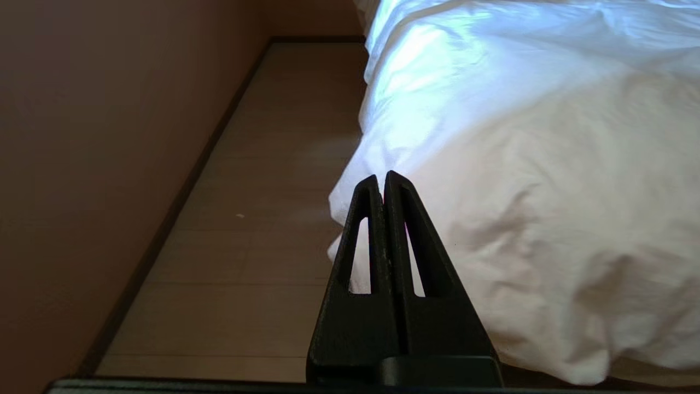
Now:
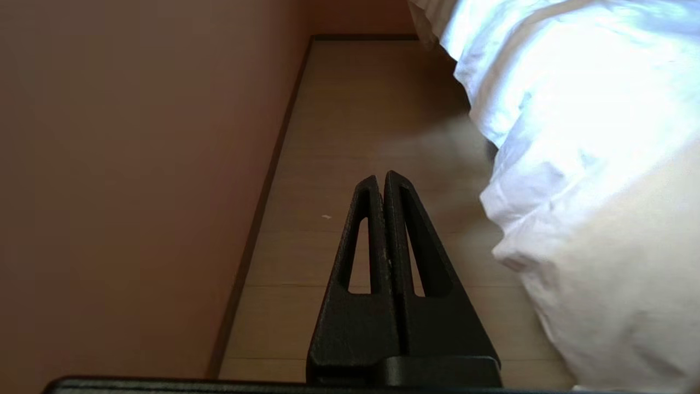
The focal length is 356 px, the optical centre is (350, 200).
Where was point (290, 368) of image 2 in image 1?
[168, 364]
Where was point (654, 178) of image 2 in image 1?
[419, 177]
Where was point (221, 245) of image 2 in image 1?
[109, 244]
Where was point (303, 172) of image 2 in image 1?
[229, 173]
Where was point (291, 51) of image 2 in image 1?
[234, 53]
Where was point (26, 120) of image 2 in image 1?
out of view
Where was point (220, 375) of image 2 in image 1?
[99, 371]
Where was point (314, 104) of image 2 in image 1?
[257, 106]
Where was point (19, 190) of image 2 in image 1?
out of view
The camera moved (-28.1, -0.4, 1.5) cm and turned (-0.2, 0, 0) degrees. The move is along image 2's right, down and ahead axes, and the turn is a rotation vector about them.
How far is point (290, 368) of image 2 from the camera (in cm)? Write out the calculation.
Same point in image 1: (168, 364)
Lens distortion: small
Corrected for the turn = (168, 364) rotated by (0.2, 0, 0) degrees = (168, 362)
Shift in x = 168 - 290 = -122 px
Pixels from centre = 168 - 350 = -182 px
Depth = (focal length * move right - pixels from centre * move ahead) / shift = (356 * (-28.1) - (-182) * 1.5) / (-122) = (-10003.6 - (-273)) / (-122) = -9730.6 / (-122) = 79.8 cm
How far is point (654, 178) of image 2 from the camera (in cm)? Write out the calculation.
Same point in image 1: (419, 177)
Lens distortion: small
Corrected for the turn = (419, 177) rotated by (0.2, 0, 0) degrees = (419, 176)
Shift in x = 419 - 654 = -235 px
Pixels from centre = 419 - 350 = 69 px
Depth = (focal length * move right - pixels from centre * move ahead) / shift = (356 * (-28.1) - 69 * 1.5) / (-235) = (-10003.6 - 103.5) / (-235) = -10107.1 / (-235) = 43.0 cm
